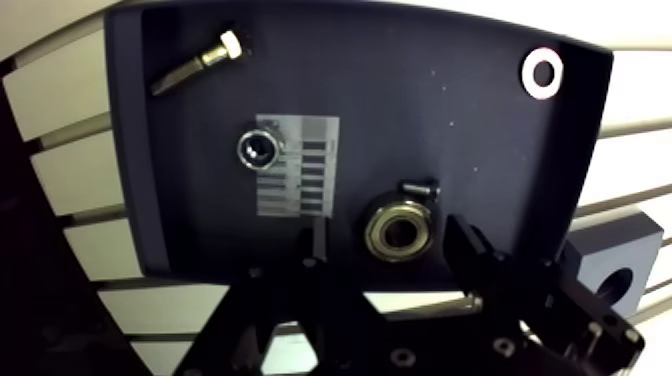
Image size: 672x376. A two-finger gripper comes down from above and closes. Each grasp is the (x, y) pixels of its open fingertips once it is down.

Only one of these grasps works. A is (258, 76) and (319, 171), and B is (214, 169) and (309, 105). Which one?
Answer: B

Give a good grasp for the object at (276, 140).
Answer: [[219, 126], [307, 158]]

